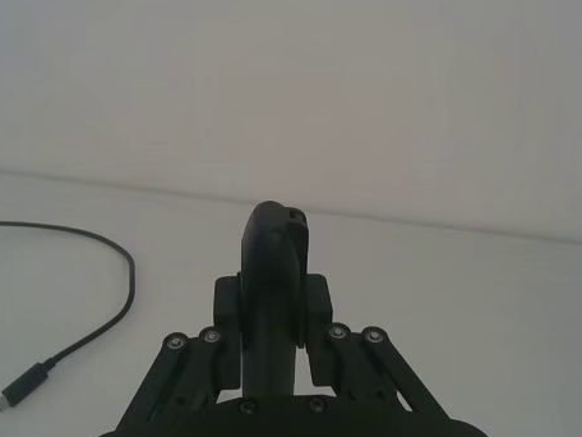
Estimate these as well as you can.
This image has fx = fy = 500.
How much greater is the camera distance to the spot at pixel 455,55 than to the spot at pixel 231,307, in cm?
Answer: 32.1
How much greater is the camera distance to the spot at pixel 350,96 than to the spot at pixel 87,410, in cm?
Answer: 22.8
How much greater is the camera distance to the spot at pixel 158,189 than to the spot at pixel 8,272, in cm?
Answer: 20.2
